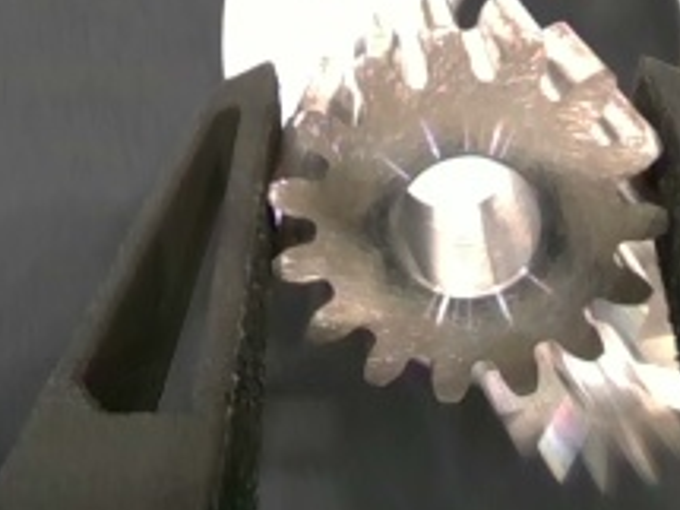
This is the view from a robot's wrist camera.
[INFO] pixel (292,432) depth estimate: 23.9 centimeters
[INFO] lens-to-pixel (11,486) distance: 7.4 centimeters
[INFO] pixel (646,14)/pixel (238,346) farther from lens: Pixel (646,14)
[INFO] pixel (412,242) depth (from camera): 10.7 centimeters
